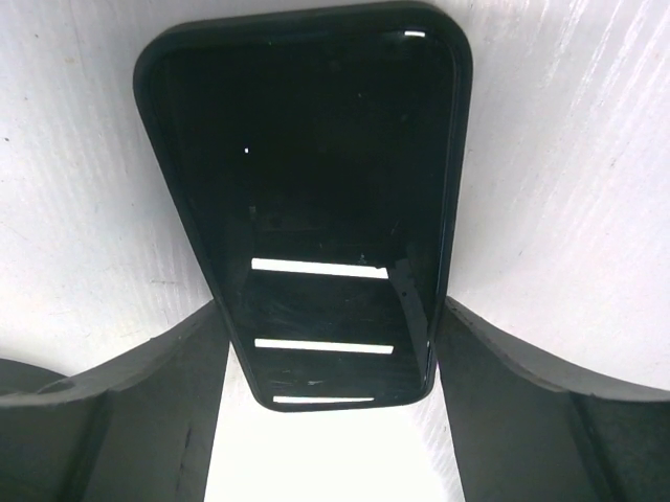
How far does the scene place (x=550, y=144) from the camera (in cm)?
11.4

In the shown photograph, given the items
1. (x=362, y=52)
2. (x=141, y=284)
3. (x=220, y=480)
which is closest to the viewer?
(x=362, y=52)

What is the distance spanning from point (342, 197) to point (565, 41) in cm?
6.5

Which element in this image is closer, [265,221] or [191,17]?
[191,17]

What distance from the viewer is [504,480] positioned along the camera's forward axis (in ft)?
0.285

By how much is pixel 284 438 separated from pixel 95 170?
0.554 ft

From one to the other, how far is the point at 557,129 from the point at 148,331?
15.7cm

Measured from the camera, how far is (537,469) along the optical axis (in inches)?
2.85

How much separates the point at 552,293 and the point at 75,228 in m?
0.167

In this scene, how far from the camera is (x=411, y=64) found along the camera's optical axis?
89mm

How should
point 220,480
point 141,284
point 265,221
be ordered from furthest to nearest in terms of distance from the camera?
point 220,480 > point 141,284 > point 265,221

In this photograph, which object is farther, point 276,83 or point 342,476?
point 342,476

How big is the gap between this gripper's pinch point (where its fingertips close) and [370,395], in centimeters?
4.7

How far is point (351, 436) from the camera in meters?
0.223

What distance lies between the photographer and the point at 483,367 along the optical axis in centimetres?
9.8

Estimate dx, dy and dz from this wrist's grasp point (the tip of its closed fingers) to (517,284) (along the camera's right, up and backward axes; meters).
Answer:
(0.068, 0.007, -0.001)

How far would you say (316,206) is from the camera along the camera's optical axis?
0.365 ft

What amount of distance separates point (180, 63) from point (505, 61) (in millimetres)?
76

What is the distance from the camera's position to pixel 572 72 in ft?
0.333

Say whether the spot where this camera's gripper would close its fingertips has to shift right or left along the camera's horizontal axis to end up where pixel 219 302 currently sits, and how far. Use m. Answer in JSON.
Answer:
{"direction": "left", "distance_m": 0.037}

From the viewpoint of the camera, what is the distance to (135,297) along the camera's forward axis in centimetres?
14.8

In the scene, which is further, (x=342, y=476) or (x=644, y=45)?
(x=342, y=476)

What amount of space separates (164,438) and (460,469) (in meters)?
0.082

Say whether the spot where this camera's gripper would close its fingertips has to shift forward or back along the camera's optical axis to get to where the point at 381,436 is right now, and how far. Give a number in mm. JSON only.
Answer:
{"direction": "forward", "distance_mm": 75}

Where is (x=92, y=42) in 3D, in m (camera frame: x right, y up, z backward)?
(-0.056, 0.050, -0.093)

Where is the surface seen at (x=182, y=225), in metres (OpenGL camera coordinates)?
(-0.048, 0.010, -0.128)

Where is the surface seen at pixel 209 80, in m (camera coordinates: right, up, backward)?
(-0.028, 0.040, -0.091)
